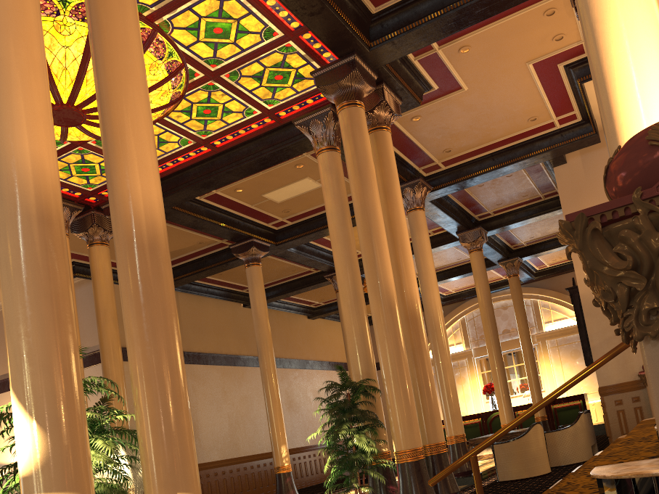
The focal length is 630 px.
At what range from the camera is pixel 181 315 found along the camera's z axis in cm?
1743

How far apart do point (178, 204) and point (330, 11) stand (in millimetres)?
5422

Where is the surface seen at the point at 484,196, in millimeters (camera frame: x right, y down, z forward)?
(3580, -1172, 14841)

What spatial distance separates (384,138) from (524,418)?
5259 millimetres

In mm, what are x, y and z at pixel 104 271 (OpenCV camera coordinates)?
(-3910, 472, 11583)

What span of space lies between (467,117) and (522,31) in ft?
7.19

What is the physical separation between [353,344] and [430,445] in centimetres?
179

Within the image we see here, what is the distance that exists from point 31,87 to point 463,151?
9489 mm

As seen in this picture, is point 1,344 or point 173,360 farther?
point 1,344

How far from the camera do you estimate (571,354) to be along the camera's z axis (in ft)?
73.2

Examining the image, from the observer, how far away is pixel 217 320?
61.2ft

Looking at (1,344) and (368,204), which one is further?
(1,344)

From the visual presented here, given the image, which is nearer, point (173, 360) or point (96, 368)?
point (173, 360)

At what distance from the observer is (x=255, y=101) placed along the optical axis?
9749mm

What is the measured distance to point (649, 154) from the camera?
3.93ft

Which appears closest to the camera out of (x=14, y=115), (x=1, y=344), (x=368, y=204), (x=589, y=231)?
(x=589, y=231)

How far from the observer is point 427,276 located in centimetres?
1207

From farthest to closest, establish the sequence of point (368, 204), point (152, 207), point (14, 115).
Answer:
point (368, 204), point (152, 207), point (14, 115)

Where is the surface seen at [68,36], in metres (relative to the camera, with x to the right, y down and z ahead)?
(-2.75, -2.15, 7.48)

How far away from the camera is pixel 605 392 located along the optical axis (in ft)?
37.8

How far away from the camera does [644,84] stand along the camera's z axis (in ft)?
9.58

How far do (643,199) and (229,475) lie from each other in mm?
17383

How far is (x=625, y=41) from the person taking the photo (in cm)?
300
